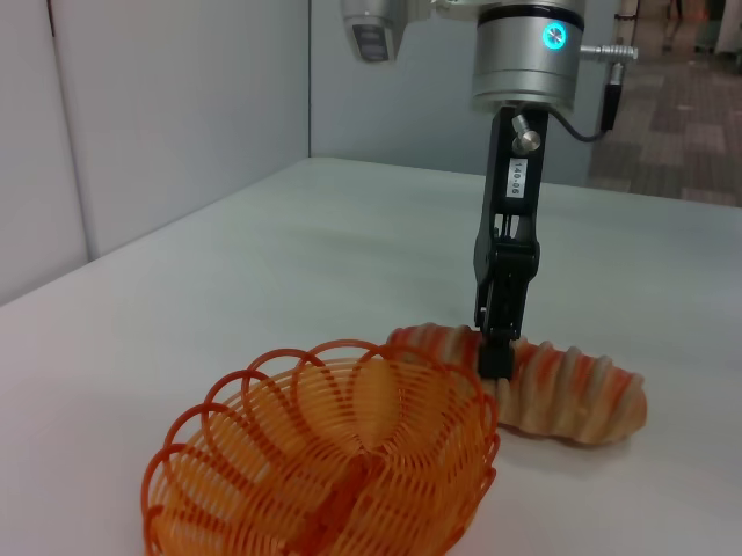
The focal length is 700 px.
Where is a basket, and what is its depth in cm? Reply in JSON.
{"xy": [326, 465], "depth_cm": 33.6}
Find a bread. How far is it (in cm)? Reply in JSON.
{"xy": [568, 393], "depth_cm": 35.7}
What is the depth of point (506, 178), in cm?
34.3
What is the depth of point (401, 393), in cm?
36.5
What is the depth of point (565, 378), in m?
0.362
